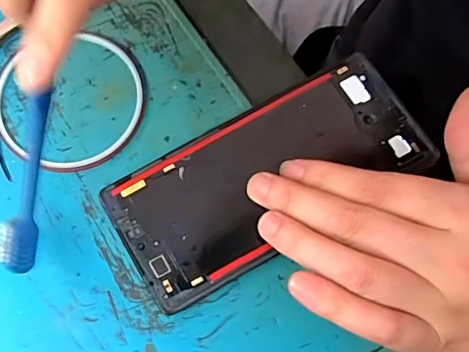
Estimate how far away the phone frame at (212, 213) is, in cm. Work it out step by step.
Opposite edges: (130, 255), (402, 103)
Real size ~ 16.1 cm
Size in the image = sqrt((402 - 130)**2 + (255 - 103)**2) = 312 px
Focal length ~ 460 px
Distance = focal length * real size / size in the image = 460 * 16.1 / 312 = 23.7 cm
